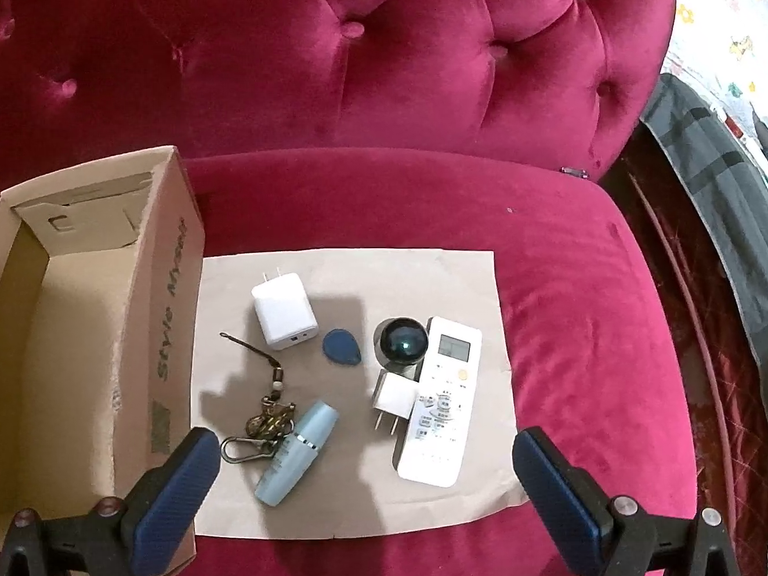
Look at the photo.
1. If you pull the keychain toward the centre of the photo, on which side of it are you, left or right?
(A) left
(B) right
B
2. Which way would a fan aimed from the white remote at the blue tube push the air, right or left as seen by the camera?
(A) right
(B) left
B
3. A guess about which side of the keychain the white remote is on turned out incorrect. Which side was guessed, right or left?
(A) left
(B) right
A
